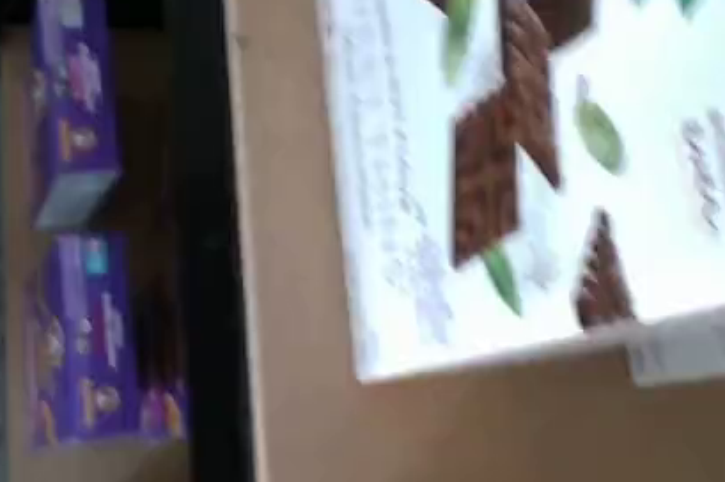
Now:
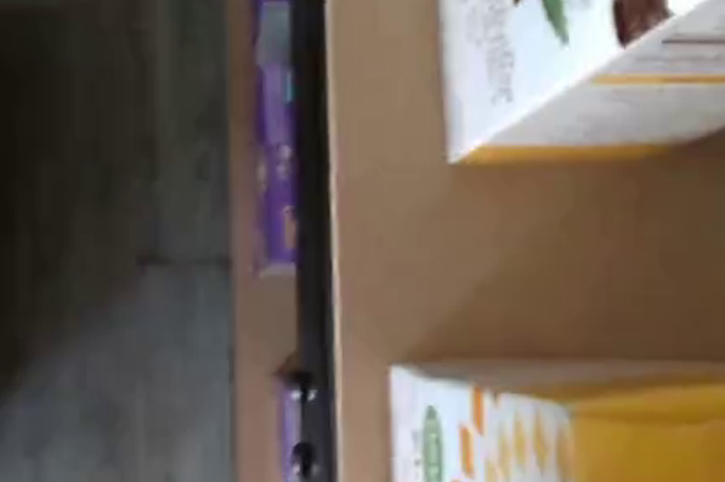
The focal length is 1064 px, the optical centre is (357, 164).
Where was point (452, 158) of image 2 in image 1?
[362, 377]
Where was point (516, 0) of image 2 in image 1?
[456, 267]
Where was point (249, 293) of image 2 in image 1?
[26, 470]
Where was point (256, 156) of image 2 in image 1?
[45, 327]
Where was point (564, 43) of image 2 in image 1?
[517, 316]
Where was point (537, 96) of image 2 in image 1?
[484, 351]
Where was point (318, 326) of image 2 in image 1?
out of view
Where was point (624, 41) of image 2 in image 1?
[587, 329]
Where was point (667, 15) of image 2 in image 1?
[634, 320]
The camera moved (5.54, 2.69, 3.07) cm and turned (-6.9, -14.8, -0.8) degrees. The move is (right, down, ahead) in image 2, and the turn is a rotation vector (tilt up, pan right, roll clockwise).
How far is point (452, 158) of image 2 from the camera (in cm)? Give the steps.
Match in image 1: (362, 377)
Lens distortion: small
Corrected for the turn = (362, 377) rotated by (6.9, 14.8, 0.8) degrees = (639, 253)
Disparity in x = 639 - 452 = 187 px
Pixels from centre = 639 - 357 = 282 px
Depth = (focal length * move right - pixels from centre * move ahead) / disparity = (1064 * 5.54 - 282 * 3.07) / 187 = (5894.56 - 865.74) / 187 = 5028.82 / 187 = 26.9 cm
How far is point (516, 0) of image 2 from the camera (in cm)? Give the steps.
Match in image 1: (456, 267)
Lens distortion: small
Corrected for the turn = (456, 267) rotated by (6.9, 14.8, 0.8) degrees = (745, 144)
Disparity in x = 745 - 516 = 229 px
Pixels from centre = 745 - 357 = 388 px
Depth = (focal length * move right - pixels from centre * move ahead) / disparity = (1064 * 5.54 - 388 * 3.07) / 229 = (5894.56 - 1191.16) / 229 = 4703.4 / 229 = 20.5 cm
